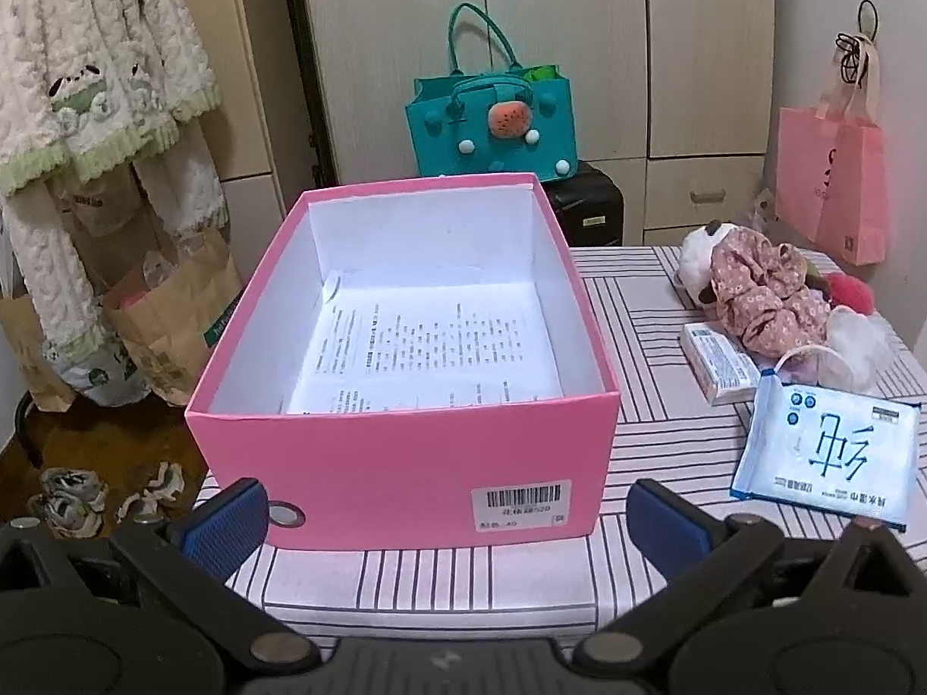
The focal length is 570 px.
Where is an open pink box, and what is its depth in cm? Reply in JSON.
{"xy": [407, 460], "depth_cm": 25.2}
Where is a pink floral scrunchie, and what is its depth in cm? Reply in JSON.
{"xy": [771, 297], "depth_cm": 34.9}
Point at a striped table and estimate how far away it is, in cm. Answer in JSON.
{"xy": [438, 574], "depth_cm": 28.6}
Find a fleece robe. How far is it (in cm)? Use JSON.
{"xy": [73, 58], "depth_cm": 67.1}
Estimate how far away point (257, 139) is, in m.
1.172
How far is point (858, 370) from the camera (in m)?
0.317
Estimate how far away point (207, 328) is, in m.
1.108
